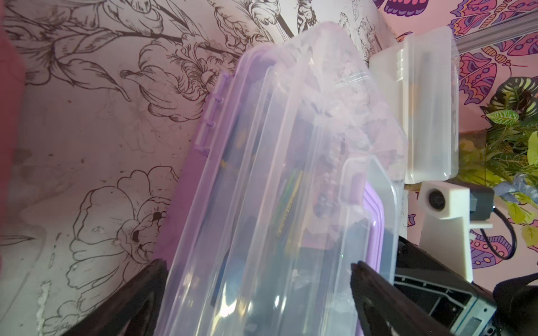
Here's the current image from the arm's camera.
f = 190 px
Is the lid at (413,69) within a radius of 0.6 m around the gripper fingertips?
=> Yes
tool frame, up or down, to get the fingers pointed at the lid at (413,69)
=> Up
